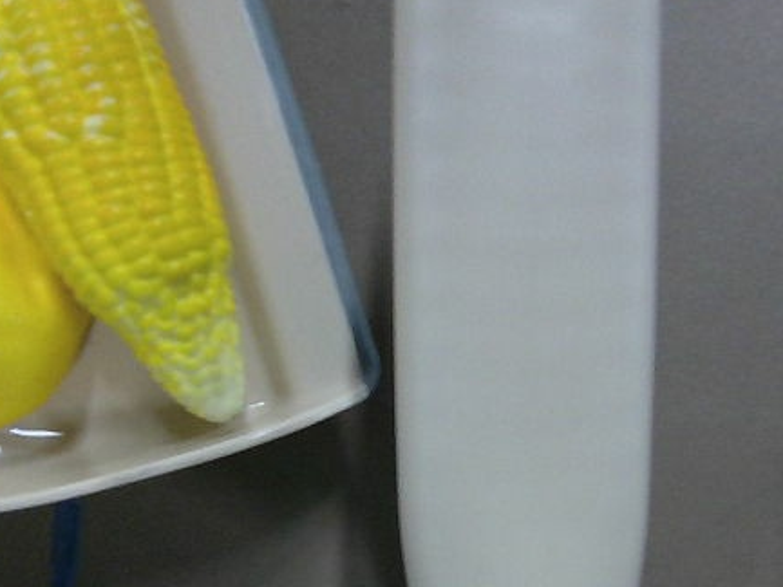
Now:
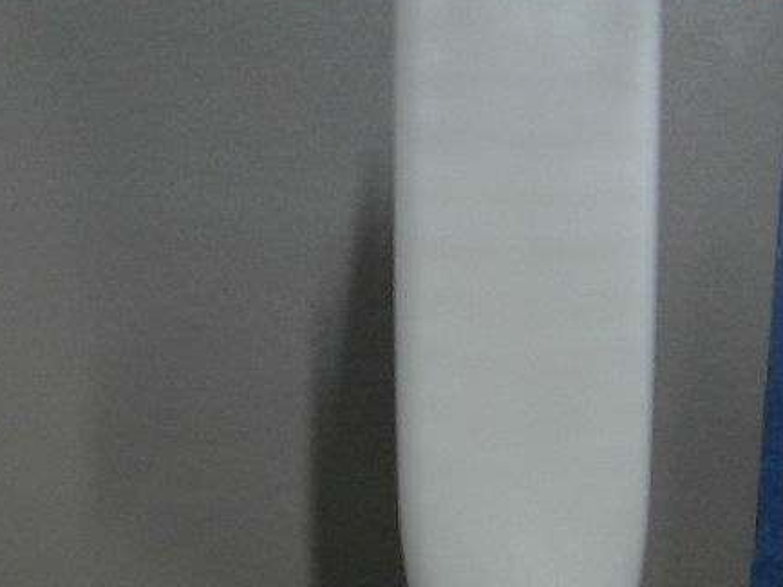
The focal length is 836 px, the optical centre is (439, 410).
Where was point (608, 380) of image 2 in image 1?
moved
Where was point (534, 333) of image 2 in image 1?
moved
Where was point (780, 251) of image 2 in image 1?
out of view
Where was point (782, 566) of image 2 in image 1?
out of view
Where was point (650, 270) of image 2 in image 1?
moved
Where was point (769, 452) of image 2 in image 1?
out of view
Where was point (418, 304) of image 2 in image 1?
moved
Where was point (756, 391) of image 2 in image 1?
out of view
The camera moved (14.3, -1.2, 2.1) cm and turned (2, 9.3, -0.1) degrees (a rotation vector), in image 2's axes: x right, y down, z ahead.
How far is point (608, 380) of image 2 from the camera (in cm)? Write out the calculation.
Same point in image 1: it moved, so can't triangulate
Depth by eye ≈ 11.8 cm
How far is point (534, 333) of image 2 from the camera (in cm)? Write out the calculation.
Same point in image 1: it moved, so can't triangulate
Depth by eye ≈ 11.6 cm
